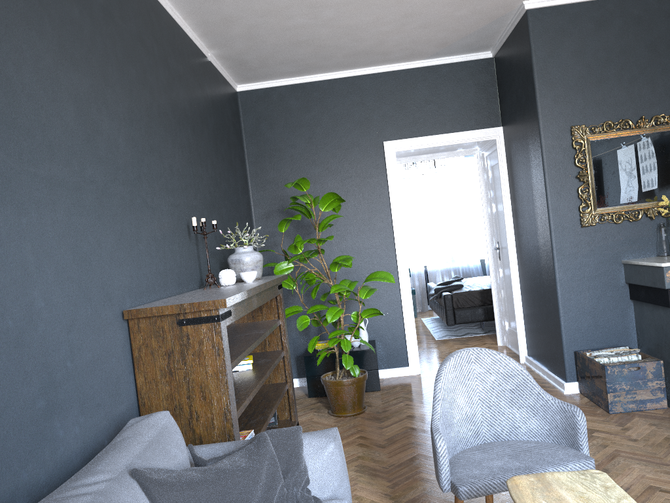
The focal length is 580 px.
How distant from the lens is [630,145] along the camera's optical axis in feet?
14.4

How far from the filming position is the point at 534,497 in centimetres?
169

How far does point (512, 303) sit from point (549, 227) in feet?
5.79

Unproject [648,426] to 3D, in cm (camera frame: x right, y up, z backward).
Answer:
(195, -103, -361)

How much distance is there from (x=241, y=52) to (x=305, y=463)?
3.63m

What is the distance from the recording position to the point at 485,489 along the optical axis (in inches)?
84.7

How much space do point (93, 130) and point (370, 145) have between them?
11.5 ft

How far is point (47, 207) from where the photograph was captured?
6.64 feet

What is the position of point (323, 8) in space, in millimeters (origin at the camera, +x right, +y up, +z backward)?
(-80, 1768, -4065)

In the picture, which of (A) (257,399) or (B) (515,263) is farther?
(B) (515,263)

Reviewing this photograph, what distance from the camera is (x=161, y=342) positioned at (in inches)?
99.6

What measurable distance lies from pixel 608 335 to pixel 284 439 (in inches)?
128

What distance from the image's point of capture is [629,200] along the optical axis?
4.39 meters

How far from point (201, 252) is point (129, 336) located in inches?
52.5

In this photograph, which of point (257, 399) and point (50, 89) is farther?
point (257, 399)

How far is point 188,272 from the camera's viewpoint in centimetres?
352

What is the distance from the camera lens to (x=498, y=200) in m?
6.14

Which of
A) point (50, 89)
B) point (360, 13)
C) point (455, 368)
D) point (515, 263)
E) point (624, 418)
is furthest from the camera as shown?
point (515, 263)

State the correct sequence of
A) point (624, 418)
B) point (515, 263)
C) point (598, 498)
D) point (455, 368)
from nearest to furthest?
point (598, 498) < point (455, 368) < point (624, 418) < point (515, 263)

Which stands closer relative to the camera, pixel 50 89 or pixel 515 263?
pixel 50 89

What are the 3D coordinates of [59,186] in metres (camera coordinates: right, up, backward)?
(-1.01, 0.27, -2.12)

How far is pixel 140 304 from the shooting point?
273 cm

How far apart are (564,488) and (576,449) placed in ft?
2.32
